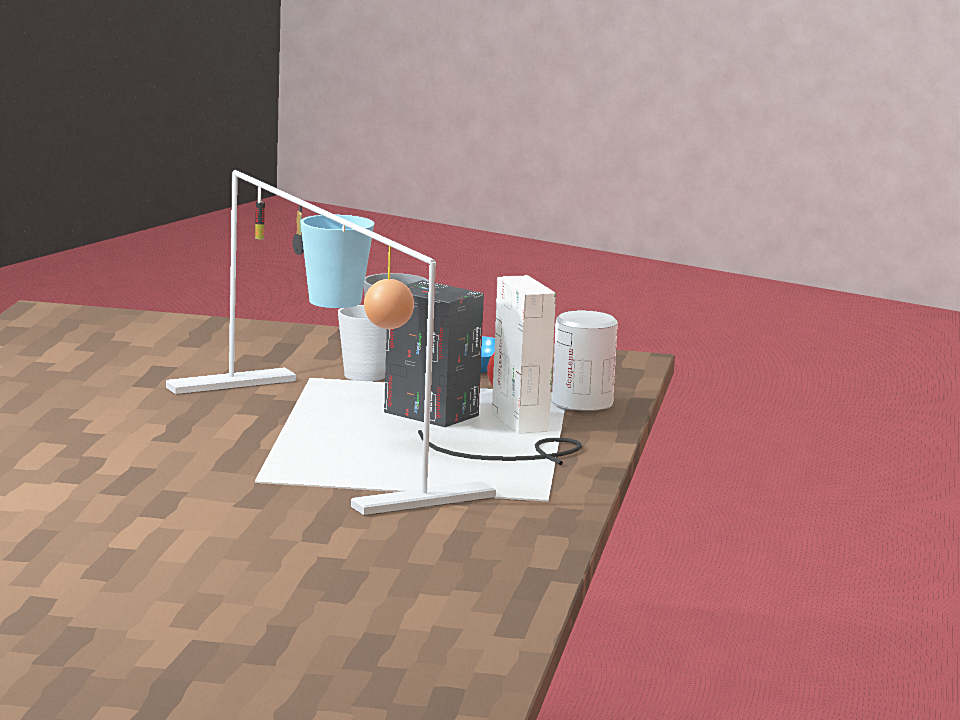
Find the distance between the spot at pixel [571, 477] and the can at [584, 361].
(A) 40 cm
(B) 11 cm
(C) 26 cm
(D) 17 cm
(C) 26 cm
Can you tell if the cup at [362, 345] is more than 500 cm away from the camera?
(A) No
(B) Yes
(A) No
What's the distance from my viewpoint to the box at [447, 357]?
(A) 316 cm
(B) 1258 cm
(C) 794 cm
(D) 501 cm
(A) 316 cm
